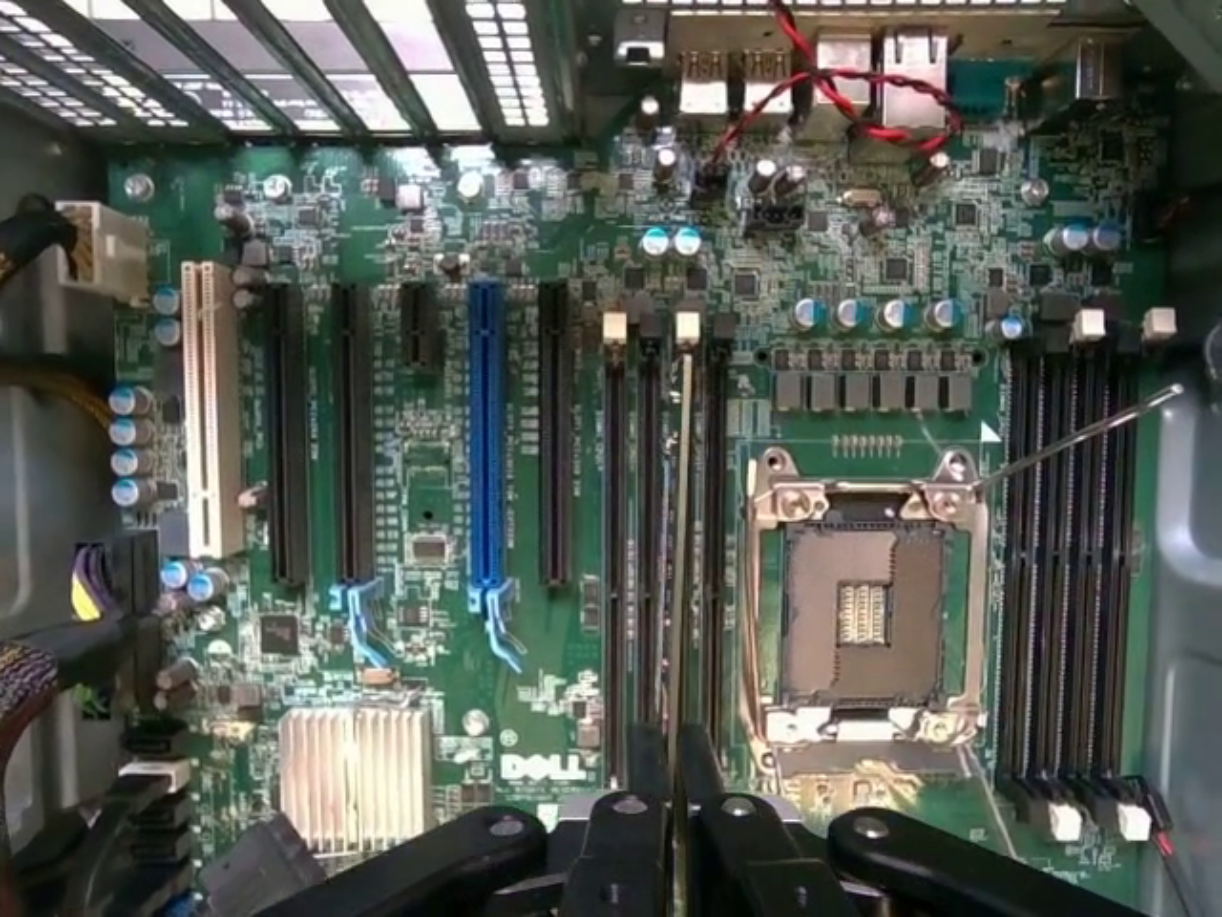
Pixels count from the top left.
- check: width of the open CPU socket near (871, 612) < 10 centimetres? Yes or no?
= Yes
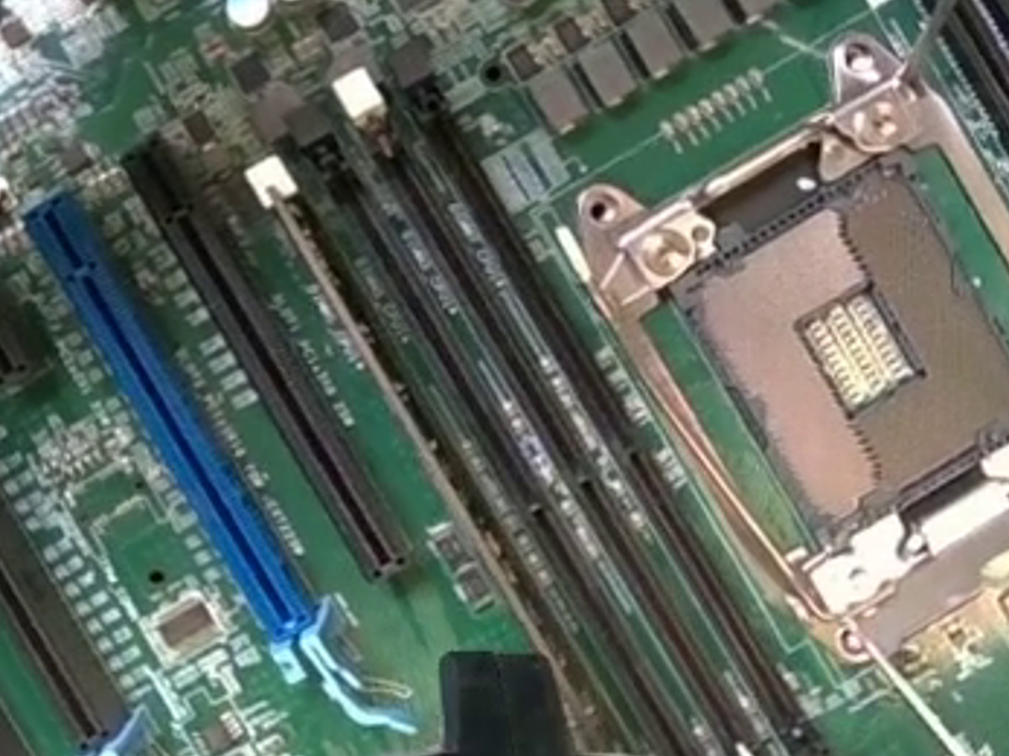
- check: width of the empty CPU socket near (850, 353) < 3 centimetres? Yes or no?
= No
